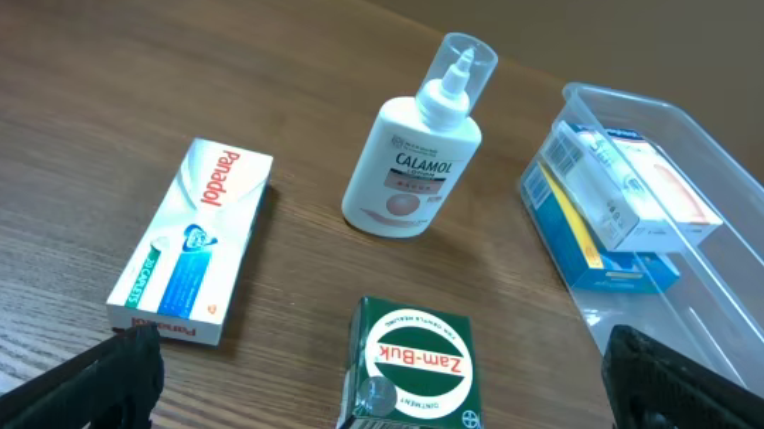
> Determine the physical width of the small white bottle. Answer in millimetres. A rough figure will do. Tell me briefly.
Best guess: 59 millimetres.
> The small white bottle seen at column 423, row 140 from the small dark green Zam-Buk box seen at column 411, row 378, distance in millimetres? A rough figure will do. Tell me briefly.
About 121 millimetres apart.
